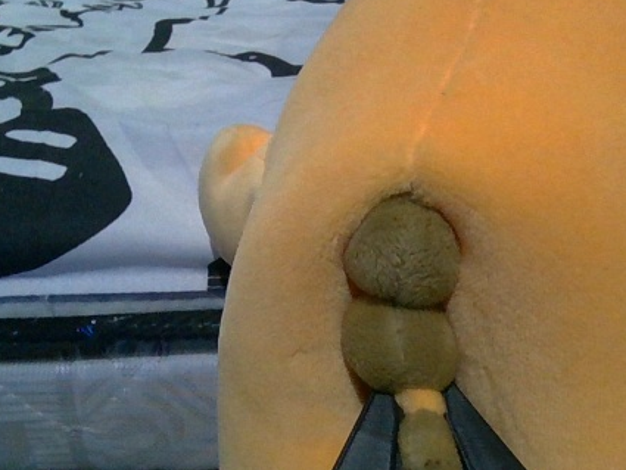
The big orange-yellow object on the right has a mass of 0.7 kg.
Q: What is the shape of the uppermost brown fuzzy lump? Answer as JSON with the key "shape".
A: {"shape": "round"}
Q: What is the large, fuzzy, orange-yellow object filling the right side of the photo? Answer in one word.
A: Plush
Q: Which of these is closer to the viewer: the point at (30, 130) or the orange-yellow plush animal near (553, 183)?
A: the orange-yellow plush animal near (553, 183)
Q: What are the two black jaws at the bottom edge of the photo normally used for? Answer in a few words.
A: Gripping and holding objects
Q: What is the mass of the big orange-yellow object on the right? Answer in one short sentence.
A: Its mass is 0.7 kg.
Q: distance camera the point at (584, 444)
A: 3.4 inches
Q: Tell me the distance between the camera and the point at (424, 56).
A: 4.0 inches
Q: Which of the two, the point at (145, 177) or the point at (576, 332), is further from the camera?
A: the point at (145, 177)
